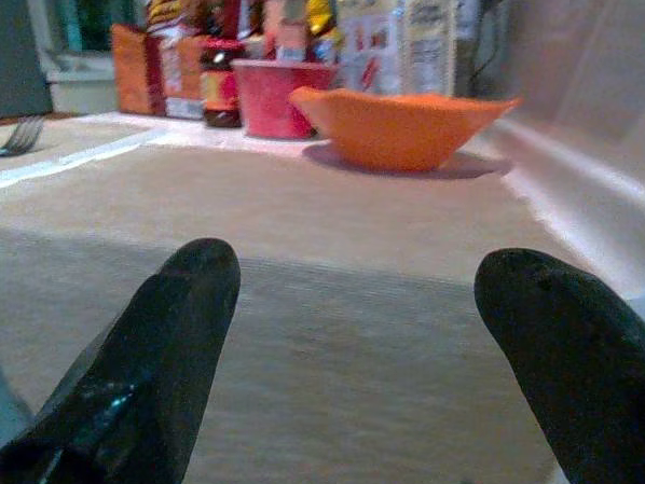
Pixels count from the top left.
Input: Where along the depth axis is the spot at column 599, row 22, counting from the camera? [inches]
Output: 10.6in
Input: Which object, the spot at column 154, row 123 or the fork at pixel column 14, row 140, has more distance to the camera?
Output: the spot at column 154, row 123
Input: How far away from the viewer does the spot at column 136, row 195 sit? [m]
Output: 0.276m
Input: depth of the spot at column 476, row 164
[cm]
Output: 39.9cm
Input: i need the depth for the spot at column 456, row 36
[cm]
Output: 51.8cm
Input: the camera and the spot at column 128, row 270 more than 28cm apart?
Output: no
